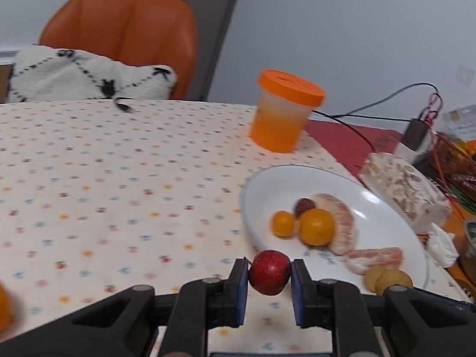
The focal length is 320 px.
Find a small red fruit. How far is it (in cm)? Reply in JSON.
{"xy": [269, 272], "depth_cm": 14.5}
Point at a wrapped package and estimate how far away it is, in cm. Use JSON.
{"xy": [402, 187], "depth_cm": 42.5}
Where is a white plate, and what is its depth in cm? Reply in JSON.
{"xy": [256, 189], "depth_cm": 32.0}
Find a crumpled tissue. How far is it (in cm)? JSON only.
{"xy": [441, 243], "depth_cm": 36.6}
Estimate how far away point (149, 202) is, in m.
0.297
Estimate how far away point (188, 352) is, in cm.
6.3
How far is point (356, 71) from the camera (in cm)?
104.1
